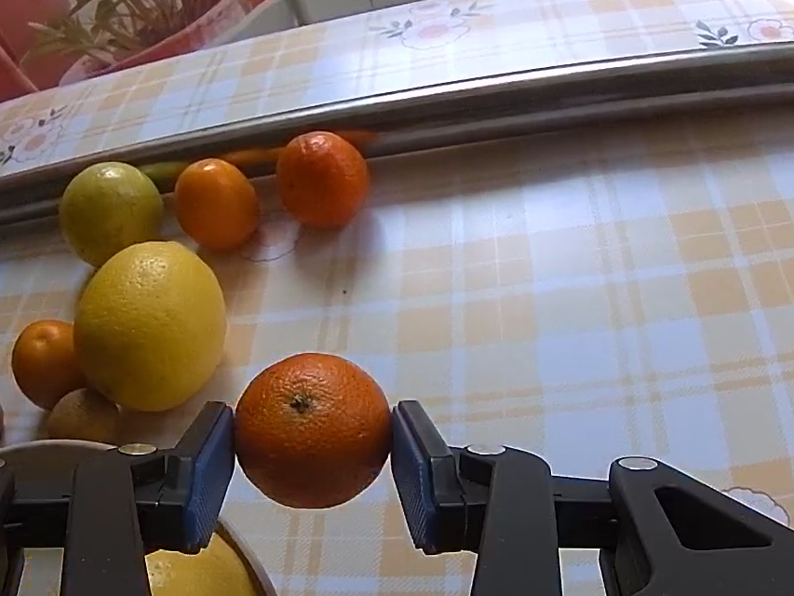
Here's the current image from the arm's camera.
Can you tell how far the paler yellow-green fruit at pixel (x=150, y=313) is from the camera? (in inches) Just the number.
9.0
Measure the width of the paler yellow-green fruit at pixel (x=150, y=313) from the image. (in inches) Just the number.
2.1
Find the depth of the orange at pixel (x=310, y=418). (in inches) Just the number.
4.9
